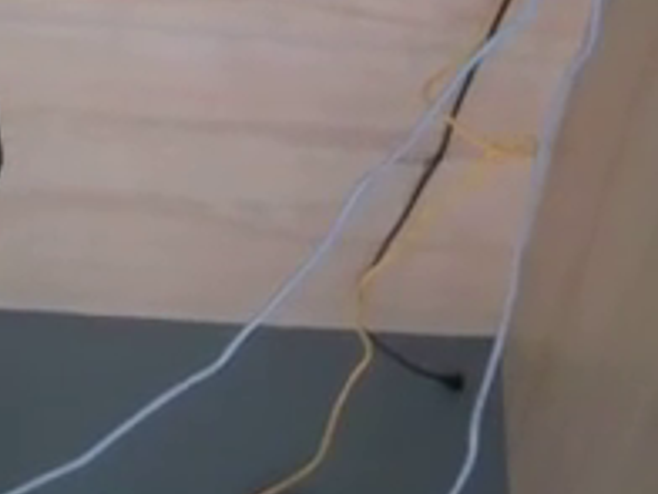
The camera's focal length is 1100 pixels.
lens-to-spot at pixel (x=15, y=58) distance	102.0 centimeters
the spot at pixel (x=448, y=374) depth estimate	125.8 centimeters
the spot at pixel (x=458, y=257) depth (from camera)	117.9 centimeters
